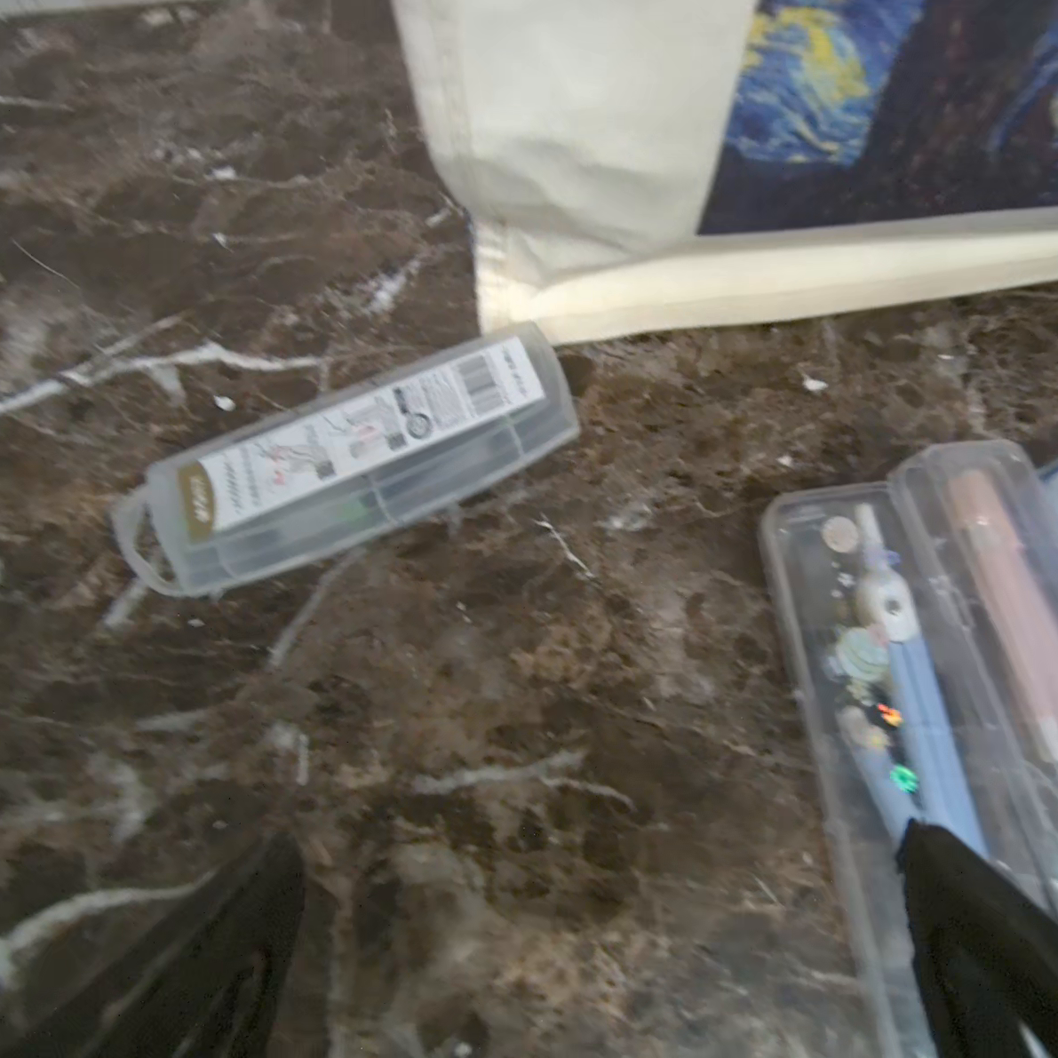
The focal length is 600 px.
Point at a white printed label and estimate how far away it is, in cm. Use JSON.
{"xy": [361, 433], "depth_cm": 18.2}
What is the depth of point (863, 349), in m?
0.216
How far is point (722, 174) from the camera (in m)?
0.138
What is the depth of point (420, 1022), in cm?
14.5
